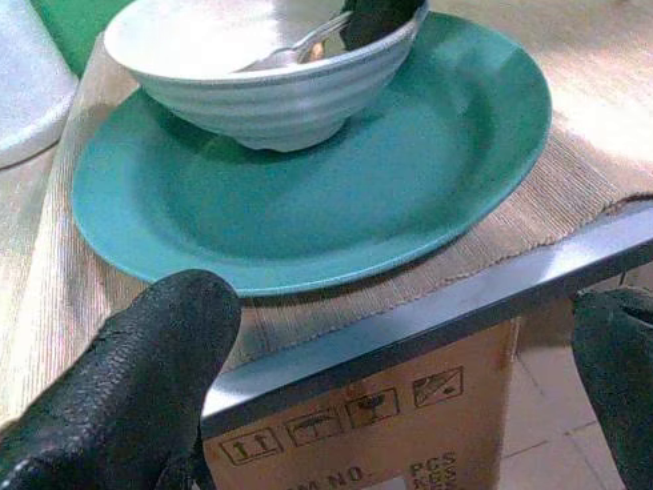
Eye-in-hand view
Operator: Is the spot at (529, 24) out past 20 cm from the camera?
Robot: Yep.
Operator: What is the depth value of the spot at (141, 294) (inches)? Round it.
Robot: 3 in.
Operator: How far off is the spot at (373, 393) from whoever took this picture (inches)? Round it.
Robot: 19 in.
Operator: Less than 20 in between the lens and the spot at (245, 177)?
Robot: Yep.
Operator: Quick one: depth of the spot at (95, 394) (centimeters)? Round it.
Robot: 6 cm.
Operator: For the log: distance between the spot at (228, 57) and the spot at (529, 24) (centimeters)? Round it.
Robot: 19 cm.
